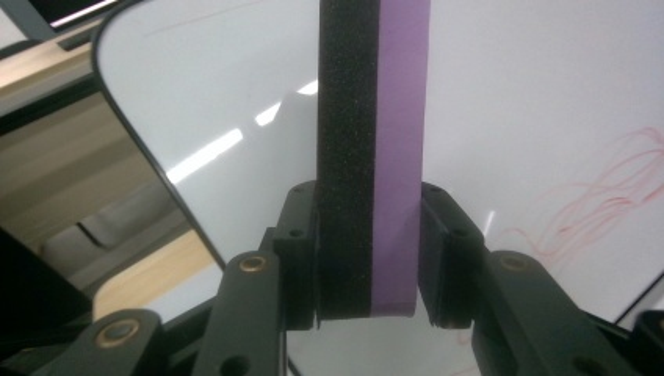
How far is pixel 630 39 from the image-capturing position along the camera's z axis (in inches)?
9.35

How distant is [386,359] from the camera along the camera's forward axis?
0.585ft

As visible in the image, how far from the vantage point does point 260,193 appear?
6.69 inches

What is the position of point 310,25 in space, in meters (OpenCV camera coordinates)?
(-0.012, -0.087, 0.182)

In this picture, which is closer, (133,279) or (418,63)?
(418,63)

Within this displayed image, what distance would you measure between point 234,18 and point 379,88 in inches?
5.26

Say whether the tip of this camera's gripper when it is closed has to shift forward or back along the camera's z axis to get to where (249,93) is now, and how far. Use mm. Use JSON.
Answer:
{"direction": "forward", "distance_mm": 58}

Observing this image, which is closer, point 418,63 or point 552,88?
point 418,63

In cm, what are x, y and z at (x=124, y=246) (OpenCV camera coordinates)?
(-94.2, 26.5, 153.1)

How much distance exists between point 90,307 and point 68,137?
1.882ft

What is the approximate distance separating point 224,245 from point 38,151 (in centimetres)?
129.5

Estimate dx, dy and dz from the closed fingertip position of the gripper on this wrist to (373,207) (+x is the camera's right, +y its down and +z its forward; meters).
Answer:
(0.000, -0.003, -0.037)

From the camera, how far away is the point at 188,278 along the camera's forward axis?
379mm

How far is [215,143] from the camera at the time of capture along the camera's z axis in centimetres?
16.6

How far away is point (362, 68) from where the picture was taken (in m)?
0.072

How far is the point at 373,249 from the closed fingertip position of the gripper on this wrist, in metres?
0.037

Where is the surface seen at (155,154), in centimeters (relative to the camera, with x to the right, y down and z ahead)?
(-8.3, -1.6, 15.9)

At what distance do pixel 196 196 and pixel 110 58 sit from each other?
0.245 feet

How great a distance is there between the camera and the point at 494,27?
0.693 feet

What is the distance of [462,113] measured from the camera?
201 mm

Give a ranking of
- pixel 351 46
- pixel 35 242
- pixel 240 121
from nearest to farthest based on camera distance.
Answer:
pixel 351 46, pixel 240 121, pixel 35 242

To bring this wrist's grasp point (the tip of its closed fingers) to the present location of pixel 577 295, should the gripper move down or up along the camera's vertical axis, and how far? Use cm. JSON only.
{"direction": "down", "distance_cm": 5.9}

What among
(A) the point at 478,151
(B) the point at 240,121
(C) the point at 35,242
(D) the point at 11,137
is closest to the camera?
(B) the point at 240,121

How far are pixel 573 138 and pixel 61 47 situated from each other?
1.513m

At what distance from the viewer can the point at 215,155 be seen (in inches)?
6.53

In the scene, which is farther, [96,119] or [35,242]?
[35,242]

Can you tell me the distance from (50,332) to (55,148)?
59.1 centimetres
